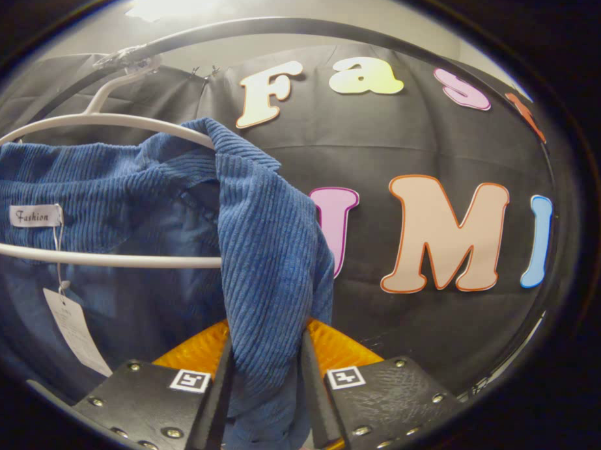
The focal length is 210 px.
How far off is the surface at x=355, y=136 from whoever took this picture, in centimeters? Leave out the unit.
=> 49.5
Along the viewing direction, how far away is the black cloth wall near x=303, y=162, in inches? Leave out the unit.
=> 21.5
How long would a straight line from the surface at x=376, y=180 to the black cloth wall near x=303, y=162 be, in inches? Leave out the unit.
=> 8.0
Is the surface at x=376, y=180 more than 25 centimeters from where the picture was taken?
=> yes
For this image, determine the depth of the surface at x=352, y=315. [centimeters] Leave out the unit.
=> 47.9
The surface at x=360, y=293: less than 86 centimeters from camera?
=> yes
